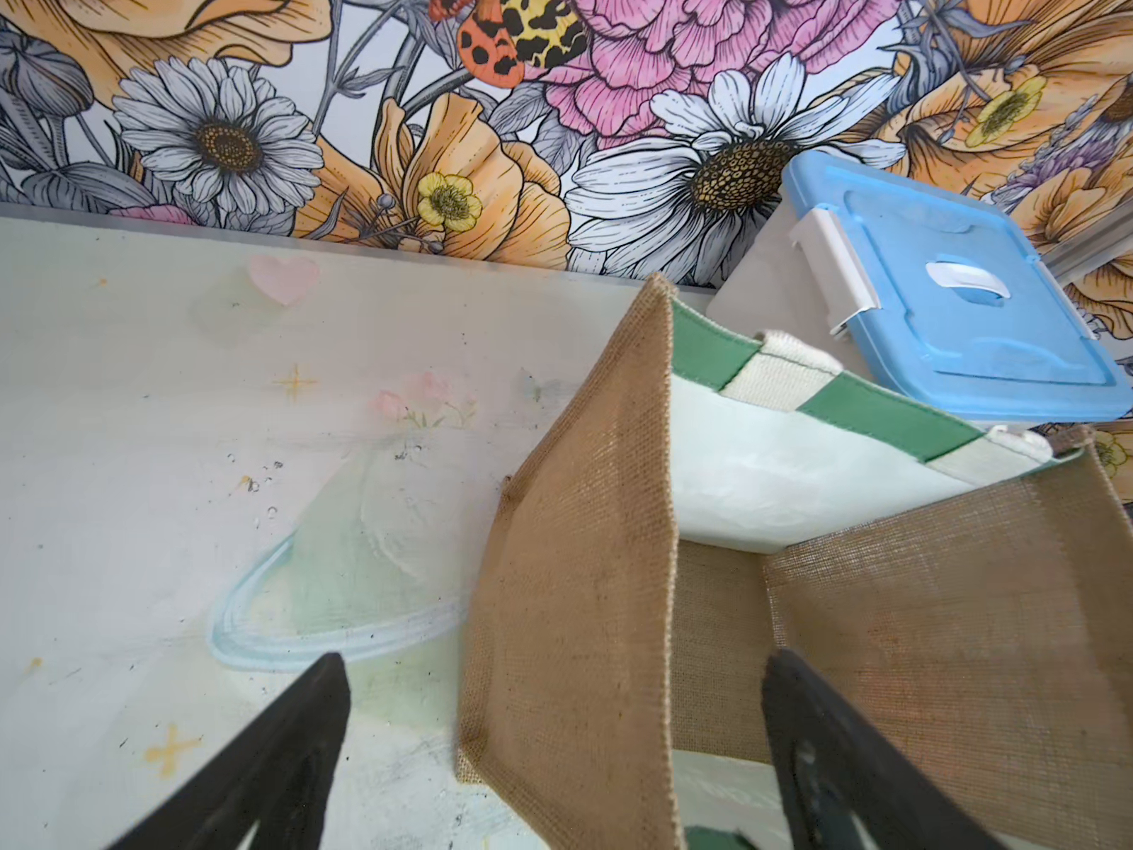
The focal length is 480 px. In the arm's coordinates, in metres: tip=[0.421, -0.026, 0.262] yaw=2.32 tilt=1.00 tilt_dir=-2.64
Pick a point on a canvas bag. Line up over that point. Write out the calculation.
Canvas bag: at (976, 615)
Going straight down, the gripper lands at: (428, 681)
Error right in the image ≈ 0.280 m
Error up in the image ≈ 0.029 m
Image right, in the arm's axes = (cos(yaw), sin(yaw)) = (cos(2.32), sin(2.32)) = (-0.681, 0.732)
Image up, in the arm's axes = (-sin(yaw), cos(yaw)) = (-0.732, -0.681)
Move = error right × image right + error up × image up = 0.280 × (-0.681, 0.732) + 0.029 × (-0.732, -0.681) = (-0.212, 0.185) m
Target = tip + move = (0.421, -0.026) + (-0.212, 0.185) = (0.209, 0.159) m
Length of the move = √((-0.212)² + 0.185²) = 0.281 m
Lined up to begin with (within 0.02 m)? 0.281 ≥ 0.02, so no
